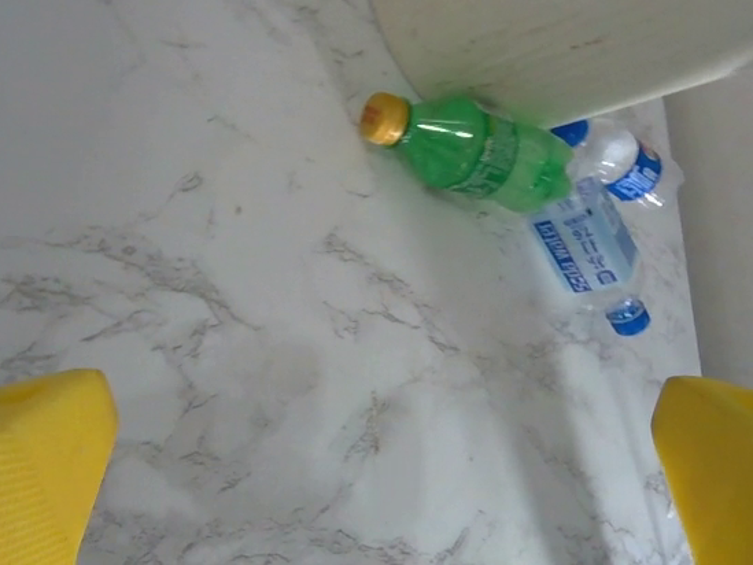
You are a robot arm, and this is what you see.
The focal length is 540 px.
Out of the green bottle and the blue cap at column 628, row 317, which is the smaller object in actual size?
The blue cap
To get to the blue cap at column 628, row 317, must the green bottle move right or left in the picture?
Right
which way does the green bottle move in the image to get to the blue cap at column 628, row 317, up or down?
Down
